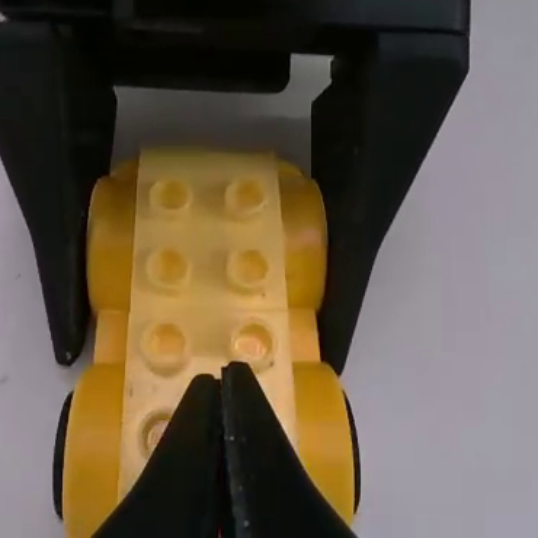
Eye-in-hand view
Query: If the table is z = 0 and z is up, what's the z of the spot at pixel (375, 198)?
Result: 2.0 in.
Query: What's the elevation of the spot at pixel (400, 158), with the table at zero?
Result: 2.2 in.
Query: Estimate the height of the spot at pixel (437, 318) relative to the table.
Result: 0.0 in.
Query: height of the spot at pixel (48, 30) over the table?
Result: 2.8 in.
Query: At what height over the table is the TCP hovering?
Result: 2.0 in.
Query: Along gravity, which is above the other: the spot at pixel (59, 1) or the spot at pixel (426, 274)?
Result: The spot at pixel (59, 1).
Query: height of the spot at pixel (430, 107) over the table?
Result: 2.5 in.
